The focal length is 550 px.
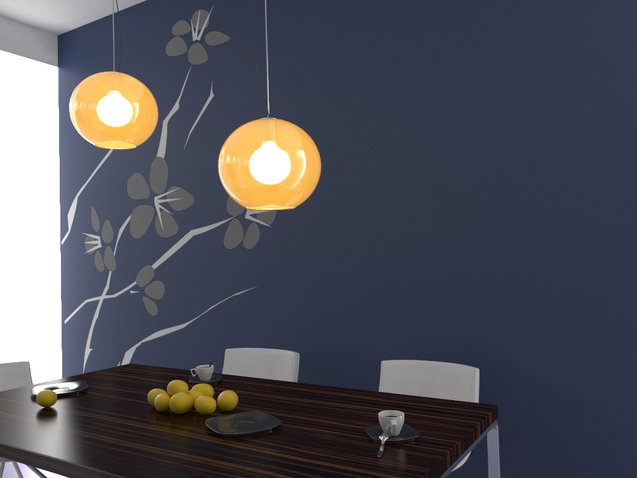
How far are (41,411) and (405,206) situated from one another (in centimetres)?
215

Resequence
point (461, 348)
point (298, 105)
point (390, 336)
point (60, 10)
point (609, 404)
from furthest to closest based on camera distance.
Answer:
point (60, 10), point (298, 105), point (390, 336), point (461, 348), point (609, 404)

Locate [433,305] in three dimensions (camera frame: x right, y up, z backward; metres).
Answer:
(0.66, -0.38, -3.19)

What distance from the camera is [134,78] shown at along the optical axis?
91.2 inches

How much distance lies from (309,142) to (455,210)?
1.52 meters

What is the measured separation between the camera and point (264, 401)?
2.20 m

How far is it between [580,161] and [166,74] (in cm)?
313

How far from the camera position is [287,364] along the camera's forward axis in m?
3.22

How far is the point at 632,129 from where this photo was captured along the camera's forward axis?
105 inches

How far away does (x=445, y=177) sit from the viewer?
316 centimetres

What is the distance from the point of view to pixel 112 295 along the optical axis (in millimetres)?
4695

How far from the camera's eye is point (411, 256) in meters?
3.26

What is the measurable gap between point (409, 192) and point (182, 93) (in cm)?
207

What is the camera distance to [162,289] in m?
4.38

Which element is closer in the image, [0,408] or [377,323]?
[0,408]

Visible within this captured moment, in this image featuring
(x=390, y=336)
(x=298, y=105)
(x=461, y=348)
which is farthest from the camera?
(x=298, y=105)

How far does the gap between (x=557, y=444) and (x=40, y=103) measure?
17.0 feet

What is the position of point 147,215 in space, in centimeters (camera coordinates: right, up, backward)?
(-139, 19, -448)

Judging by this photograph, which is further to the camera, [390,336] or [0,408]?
[390,336]

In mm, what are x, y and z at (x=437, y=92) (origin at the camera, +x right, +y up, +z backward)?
(690, 848, -3195)

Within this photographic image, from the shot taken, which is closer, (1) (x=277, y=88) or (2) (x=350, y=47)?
(2) (x=350, y=47)

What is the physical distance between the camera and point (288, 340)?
147 inches

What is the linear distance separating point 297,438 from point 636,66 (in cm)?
236
